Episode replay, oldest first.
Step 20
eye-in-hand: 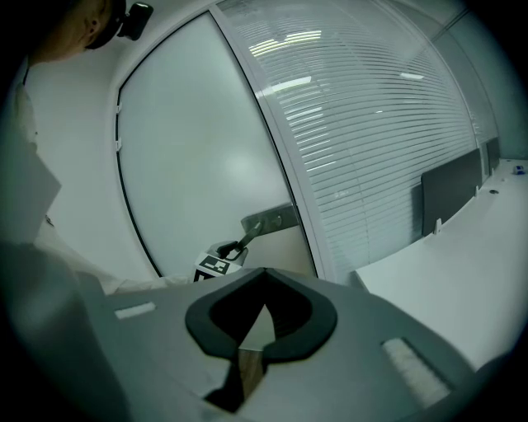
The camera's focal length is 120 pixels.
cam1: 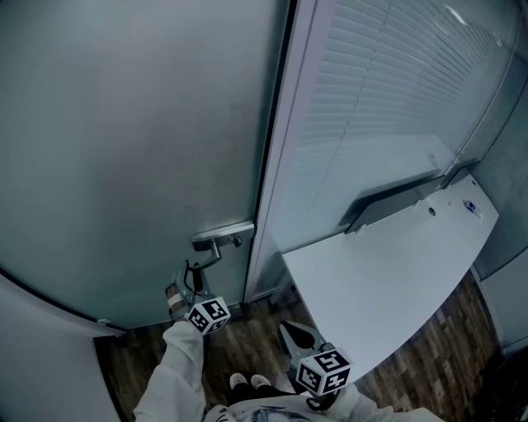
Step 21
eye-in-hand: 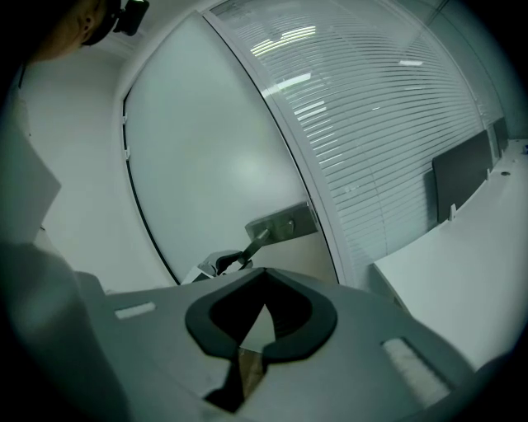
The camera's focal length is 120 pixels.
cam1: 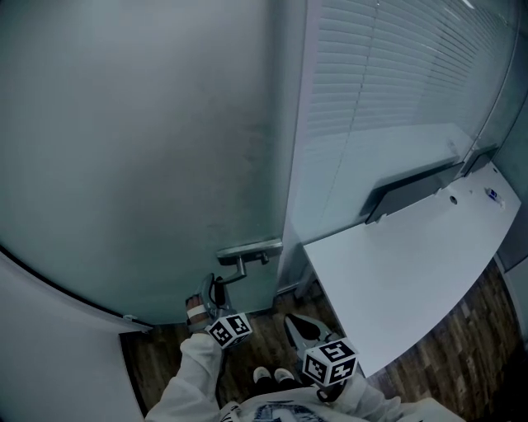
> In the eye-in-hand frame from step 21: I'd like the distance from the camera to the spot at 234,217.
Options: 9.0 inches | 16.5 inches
16.5 inches
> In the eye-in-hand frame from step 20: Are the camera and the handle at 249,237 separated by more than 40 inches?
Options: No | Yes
No
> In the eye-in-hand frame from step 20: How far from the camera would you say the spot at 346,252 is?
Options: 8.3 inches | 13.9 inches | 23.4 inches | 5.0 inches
13.9 inches
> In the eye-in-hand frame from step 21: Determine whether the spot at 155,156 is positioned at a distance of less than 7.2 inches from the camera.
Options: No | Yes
No
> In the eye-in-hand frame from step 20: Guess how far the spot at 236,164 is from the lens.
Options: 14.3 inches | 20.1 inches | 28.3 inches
14.3 inches
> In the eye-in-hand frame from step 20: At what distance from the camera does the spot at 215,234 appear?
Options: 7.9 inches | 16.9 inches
16.9 inches
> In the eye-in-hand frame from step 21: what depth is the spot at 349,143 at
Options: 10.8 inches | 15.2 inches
10.8 inches
